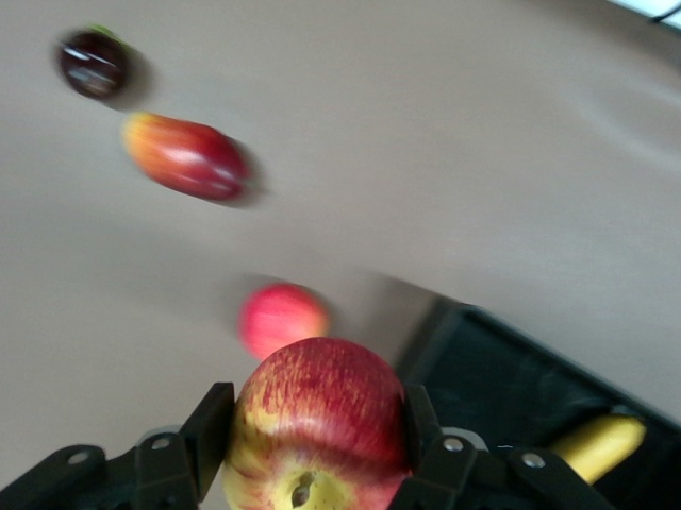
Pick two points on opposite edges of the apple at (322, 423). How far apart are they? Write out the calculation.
Physical span: about 5.8 cm
Edges: (232, 423), (403, 423)
Span in the image = 403 - 232 = 171 px
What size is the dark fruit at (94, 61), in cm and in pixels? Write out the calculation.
Physical span: about 5.9 cm
Edges: (71, 85), (116, 39)
Span in the image = sqrt((116 - 71)^2 + (85 - 39)^2) = 64 px
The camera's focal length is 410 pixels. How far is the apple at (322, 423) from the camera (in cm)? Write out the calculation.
Depth = focal length * physical span / span in the image = 410 * 5.8 / 171 = 13.9 cm
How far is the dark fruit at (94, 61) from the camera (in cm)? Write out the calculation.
Depth = focal length * physical span / span in the image = 410 * 5.9 / 64 = 37.8 cm
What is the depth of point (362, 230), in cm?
41.9
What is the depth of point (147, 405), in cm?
44.4
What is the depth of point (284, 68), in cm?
40.4
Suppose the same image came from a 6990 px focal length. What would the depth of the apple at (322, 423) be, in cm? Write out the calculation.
Depth = focal length * physical span / span in the image = 6990 * 5.8 / 171 = 237.1 cm
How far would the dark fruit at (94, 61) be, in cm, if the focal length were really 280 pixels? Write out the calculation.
Depth = focal length * physical span / span in the image = 280 * 5.9 / 64 = 25.8 cm
